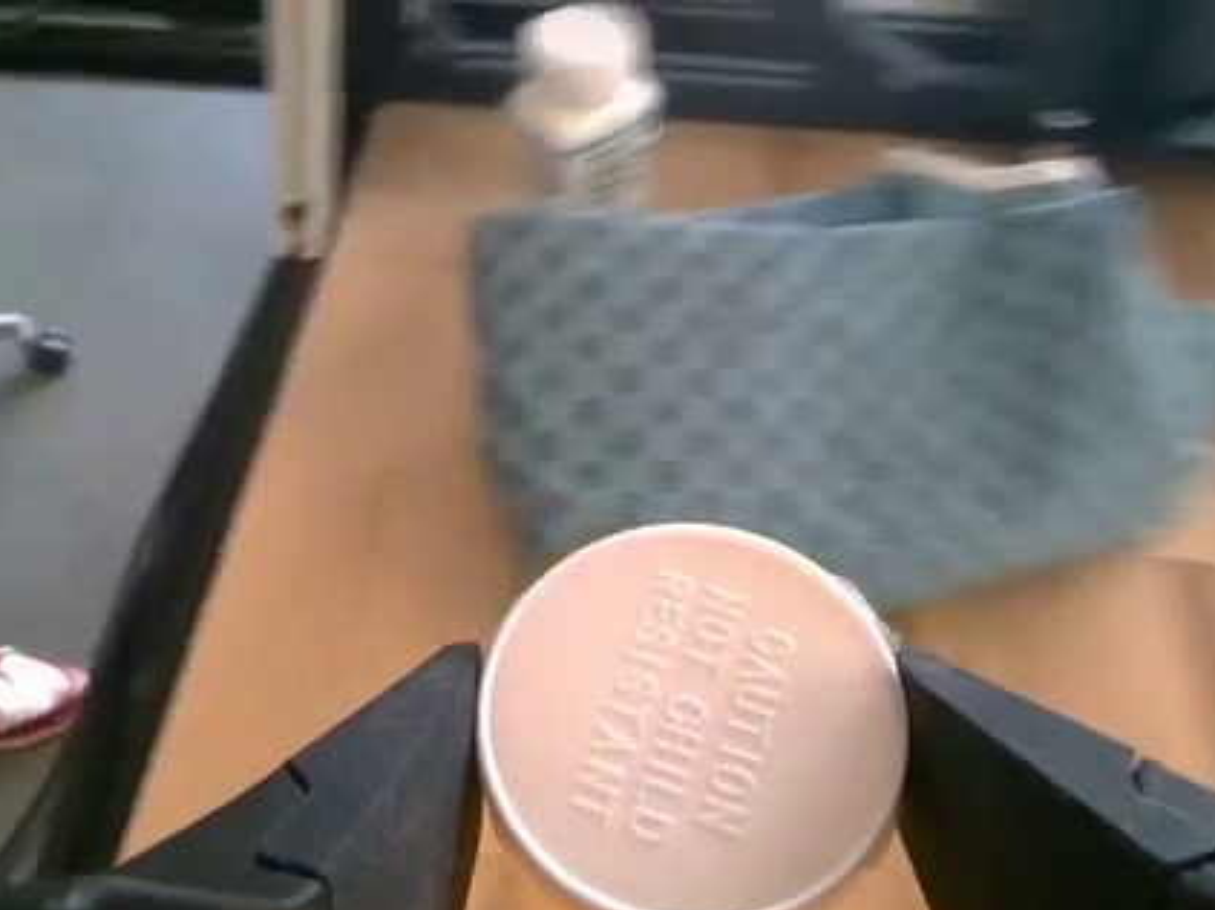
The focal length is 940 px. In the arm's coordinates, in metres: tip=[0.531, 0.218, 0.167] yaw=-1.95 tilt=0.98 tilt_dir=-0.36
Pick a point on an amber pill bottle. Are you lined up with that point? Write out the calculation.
Amber pill bottle: at (695, 755)
Going straight down, the gripper lands at: (695, 678)
Error right in the picture ≈ -0.001 m
Error up in the picture ≈ -0.013 m
Picture right, in the arm's axes = (cos(yaw), sin(yaw)) = (cos(-1.95), sin(-1.95)) = (-0.370, -0.929)
Picture up, in the arm's axes = (-sin(yaw), cos(yaw)) = (0.929, -0.370)
Move = error right × picture right + error up × picture up = -0.001 × (-0.370, -0.929) + (-0.013) × (0.929, -0.370) = (-0.012, 0.006) m
New position = tip + move = (0.531, 0.218) + (-0.012, 0.006) = (0.519, 0.224) m
Distance to move = √((-0.012)² + 0.006²) = 0.013 m
Lined up (within 0.02 m)? 0.013 < 0.02, so yes
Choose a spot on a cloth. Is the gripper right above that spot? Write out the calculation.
Cloth: at (850, 375)
Going straight down, the gripper lands at: (695, 678)
Error right in the picture ≈ 0.063 m
Error up in the picture ≈ 0.159 m
Picture right, in the arm's axes = (cos(yaw), sin(yaw)) = (cos(-1.95), sin(-1.95)) = (-0.370, -0.929)
Picture up, in the arm's axes = (-sin(yaw), cos(yaw)) = (0.929, -0.370)
Move = error right × picture right + error up × picture up = 0.063 × (-0.370, -0.929) + 0.159 × (0.929, -0.370) = (0.124, -0.117) m
New position = tip + move = (0.531, 0.218) + (0.124, -0.117) = (0.655, 0.101) m
Distance to move = √(0.124² + (-0.117)²) = 0.170 m
Lined up (within 0.02 m)? 0.170 ≥ 0.02, so no
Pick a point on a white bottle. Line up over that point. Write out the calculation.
White bottle: at (591, 84)
Going straight down, the gripper lands at: (695, 678)
Error right in the picture ≈ -0.018 m
Error up in the picture ≈ 0.265 m
Picture right, in the arm's axes = (cos(yaw), sin(yaw)) = (cos(-1.95), sin(-1.95)) = (-0.370, -0.929)
Picture up, in the arm's axes = (-sin(yaw), cos(yaw)) = (0.929, -0.370)
Move = error right × picture right + error up × picture up = -0.018 × (-0.370, -0.929) + 0.265 × (0.929, -0.370) = (0.253, -0.081) m
New position = tip + move = (0.531, 0.218) + (0.253, -0.081) = (0.784, 0.137) m
Distance to move = √(0.253² + (-0.081)²) = 0.266 m
Lined up before the move (within 0.02 m)? 0.266 ≥ 0.02, so no
